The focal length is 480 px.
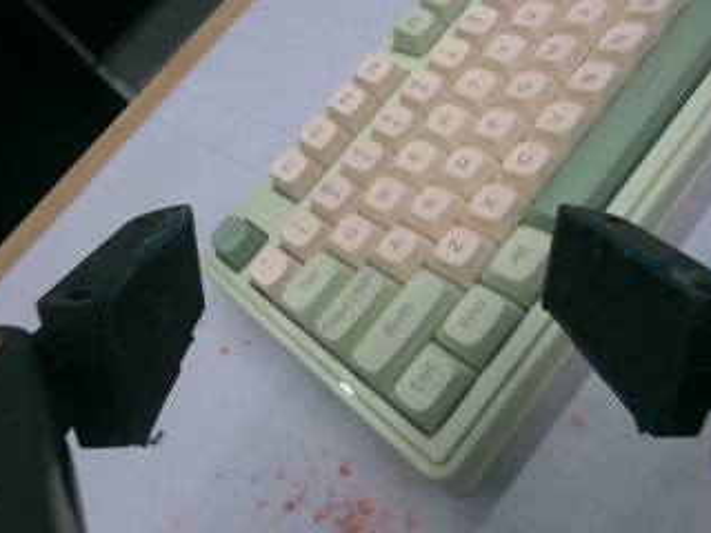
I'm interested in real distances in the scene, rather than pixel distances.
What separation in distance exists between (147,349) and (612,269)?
8.5 cm

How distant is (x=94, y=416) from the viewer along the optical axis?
7.6 cm

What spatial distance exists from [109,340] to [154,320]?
0.044 ft

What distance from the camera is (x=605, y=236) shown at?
92 mm

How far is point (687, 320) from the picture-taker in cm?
7.4

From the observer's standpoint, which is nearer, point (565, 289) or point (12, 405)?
point (12, 405)

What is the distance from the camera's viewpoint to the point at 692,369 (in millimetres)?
76

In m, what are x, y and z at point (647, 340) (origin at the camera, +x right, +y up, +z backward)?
(0.049, -0.013, -0.082)

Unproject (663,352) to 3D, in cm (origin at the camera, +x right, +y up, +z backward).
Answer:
(5.0, -1.4, -7.8)

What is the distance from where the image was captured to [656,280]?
0.08 metres

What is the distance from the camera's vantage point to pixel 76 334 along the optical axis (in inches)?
2.79

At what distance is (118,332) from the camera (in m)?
0.07

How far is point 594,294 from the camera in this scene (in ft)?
0.31

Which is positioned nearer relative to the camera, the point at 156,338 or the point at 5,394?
the point at 5,394

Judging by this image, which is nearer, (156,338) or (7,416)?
(7,416)

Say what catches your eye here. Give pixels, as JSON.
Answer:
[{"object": "Ctrl key", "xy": [427, 380]}]

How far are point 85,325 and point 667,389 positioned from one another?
0.09 meters
